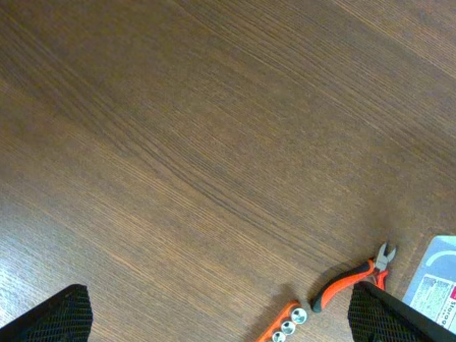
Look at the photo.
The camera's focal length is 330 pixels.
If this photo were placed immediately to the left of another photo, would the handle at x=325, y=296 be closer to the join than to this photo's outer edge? yes
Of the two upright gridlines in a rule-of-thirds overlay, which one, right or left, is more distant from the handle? left
